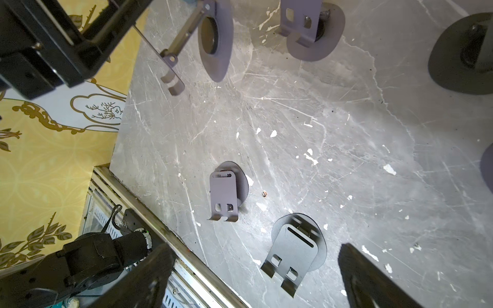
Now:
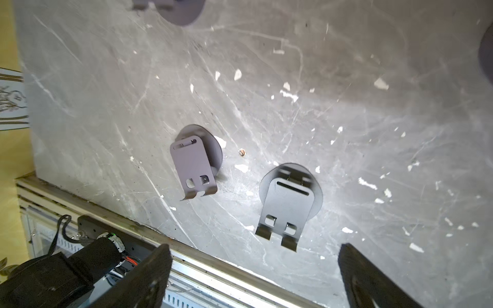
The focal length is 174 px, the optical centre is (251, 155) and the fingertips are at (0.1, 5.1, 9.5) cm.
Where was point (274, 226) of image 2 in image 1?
[278, 266]
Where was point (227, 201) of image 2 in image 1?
[243, 231]
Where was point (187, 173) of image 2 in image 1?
[217, 198]
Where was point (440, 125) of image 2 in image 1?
[443, 218]
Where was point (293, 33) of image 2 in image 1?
[321, 114]
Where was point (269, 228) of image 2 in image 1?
[273, 267]
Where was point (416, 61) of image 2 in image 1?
[421, 159]
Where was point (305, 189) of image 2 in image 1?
[310, 240]
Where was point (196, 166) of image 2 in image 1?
[226, 195]
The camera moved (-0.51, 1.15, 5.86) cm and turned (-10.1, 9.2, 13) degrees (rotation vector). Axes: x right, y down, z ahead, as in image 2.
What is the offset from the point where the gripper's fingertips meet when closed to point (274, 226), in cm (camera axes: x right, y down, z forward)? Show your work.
Same point in image 1: (278, 266)
Lens distortion: small
Without the rotation = (278, 266) rotated by (10.1, -9.2, -13) degrees = (267, 221)
Parallax in x = 267 − 274 = -7 px, too small to triangulate
Depth ≈ 24.1 cm
Right of the camera ≈ 3.2 cm
Down from the camera ≈ 9.2 cm
Offset = (right, down, depth) − fingertips = (3.2, 9.2, 24.1) − (0.1, 5.1, 9.5) = (3.1, 4.1, 14.6) cm
Between the fingers? no
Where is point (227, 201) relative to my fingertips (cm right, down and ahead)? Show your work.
Same point in image 1: (243, 231)
Lens distortion: small
Without the rotation = (243, 231) rotated by (10.1, -9.2, -13) degrees = (229, 201)
Parallax in x = 229 − 227 = 2 px, too small to triangulate
Depth ≈ 27.5 cm
Right of the camera ≈ -3.8 cm
Down from the camera ≈ 6.9 cm
Offset = (right, down, depth) − fingertips = (-3.8, 6.9, 27.5) − (0.1, 5.1, 9.5) = (-3.9, 1.8, 18.0) cm
Between the fingers? no
